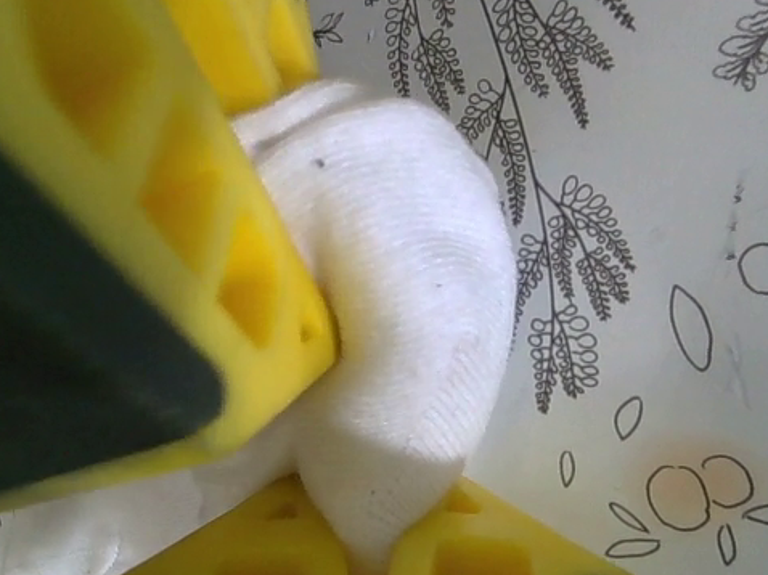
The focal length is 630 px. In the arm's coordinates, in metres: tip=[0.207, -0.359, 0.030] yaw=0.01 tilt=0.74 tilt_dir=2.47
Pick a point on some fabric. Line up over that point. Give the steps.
Fabric: pixel (386, 196)
Spot straight below the gripper: (420, 485)
Error right in the image ≈ 0.016 m, ignoring height (the point only appears left of the landing spot because of the viewpoint)
Error up in the image ≈ 0.045 m
Image right, in the arm's axes = (cos(yaw), sin(yaw)) = (cos(0.01), sin(0.01)) = (1.000, 0.010)
Image up, in the arm's axes = (-sin(yaw), cos(yaw)) = (-0.010, 1.000)
Move = error right · image right + error up · image up = 0.016 · (1.000, 0.010) + 0.045 · (-0.010, 1.000) = (0.016, 0.045) m
Goal = tip + move = (0.207, -0.359) + (0.016, 0.045) = (0.223, -0.314) m
Length of the move = √(0.016² + 0.045²) = 0.048 m
Lined up before the move (within 0.02 m)? 0.048 ≥ 0.02, so no
